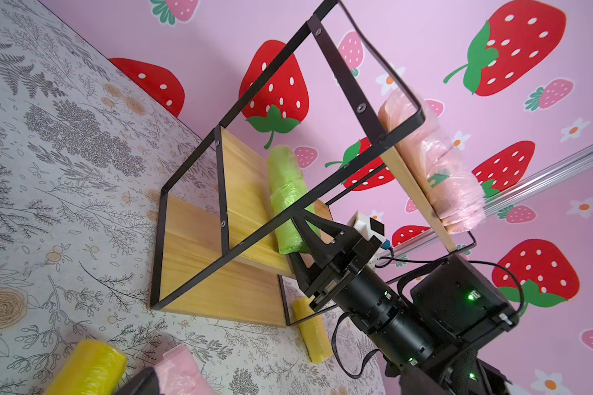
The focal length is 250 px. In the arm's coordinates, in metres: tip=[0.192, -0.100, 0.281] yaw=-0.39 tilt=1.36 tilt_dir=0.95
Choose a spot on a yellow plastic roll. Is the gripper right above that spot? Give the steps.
Yellow plastic roll: at (82, 386)
Going straight down, the gripper lands: below the image
Gap right in the image ≈ -0.018 m
Gap up in the image ≈ 0.039 m
Image right, in the arm's axes = (cos(yaw), sin(yaw)) = (cos(-0.39), sin(-0.39)) = (0.925, -0.380)
Image up, in the arm's axes = (-sin(yaw), cos(yaw)) = (0.380, 0.925)
Move = gap right × image right + gap up × image up = -0.018 × (0.925, -0.380) + 0.039 × (0.380, 0.925) = (-0.002, 0.043) m
Target = tip + move = (0.192, -0.100) + (-0.002, 0.043) = (0.190, -0.057) m
Distance to move = √((-0.002)² + 0.043²) = 0.043 m
Lined up (within 0.02 m)? 0.043 ≥ 0.02, so no
